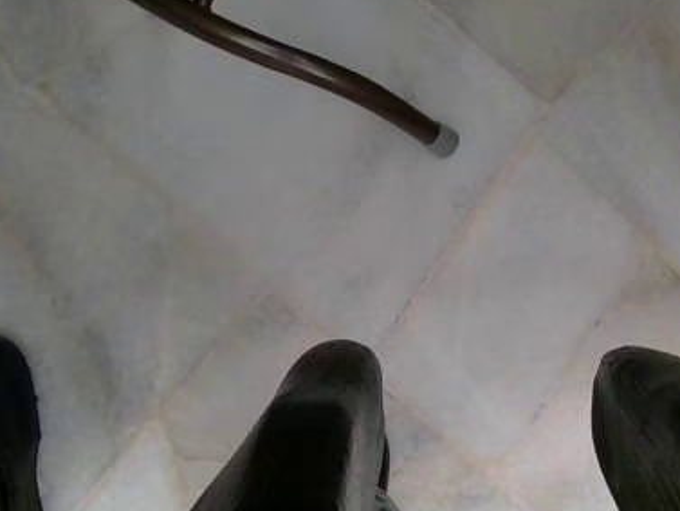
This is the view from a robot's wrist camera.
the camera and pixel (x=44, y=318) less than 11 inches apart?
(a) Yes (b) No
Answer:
(b) No
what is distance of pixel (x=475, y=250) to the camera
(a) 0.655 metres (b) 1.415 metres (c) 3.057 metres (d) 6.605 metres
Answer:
(a) 0.655 metres
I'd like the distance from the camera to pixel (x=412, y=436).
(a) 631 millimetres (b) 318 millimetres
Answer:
(a) 631 millimetres
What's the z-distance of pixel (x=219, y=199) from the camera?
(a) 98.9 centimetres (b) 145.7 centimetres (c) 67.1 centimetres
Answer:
(c) 67.1 centimetres
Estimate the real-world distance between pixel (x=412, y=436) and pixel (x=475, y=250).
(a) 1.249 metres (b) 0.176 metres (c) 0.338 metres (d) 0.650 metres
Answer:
(b) 0.176 metres
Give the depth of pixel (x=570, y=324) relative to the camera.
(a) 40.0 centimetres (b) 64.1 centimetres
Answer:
(b) 64.1 centimetres
